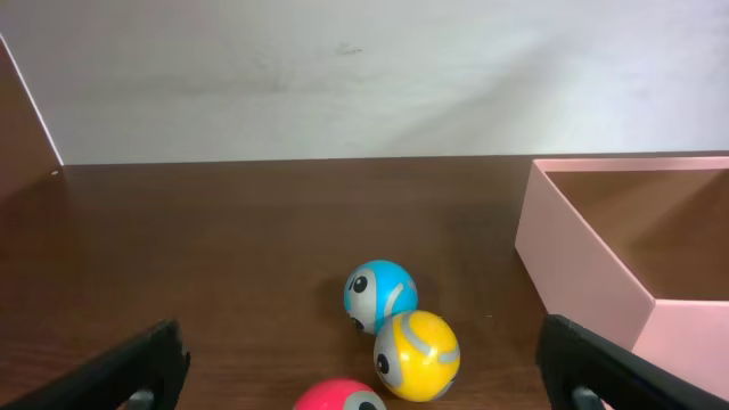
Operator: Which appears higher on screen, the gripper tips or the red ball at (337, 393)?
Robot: the gripper tips
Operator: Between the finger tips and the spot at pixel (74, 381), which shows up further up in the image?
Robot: the finger tips
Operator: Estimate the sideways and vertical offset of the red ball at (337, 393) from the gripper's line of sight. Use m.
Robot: 0.015 meters left / 0.110 meters down
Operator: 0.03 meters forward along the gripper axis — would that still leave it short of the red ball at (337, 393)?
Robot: yes
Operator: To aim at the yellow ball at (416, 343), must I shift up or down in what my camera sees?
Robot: down
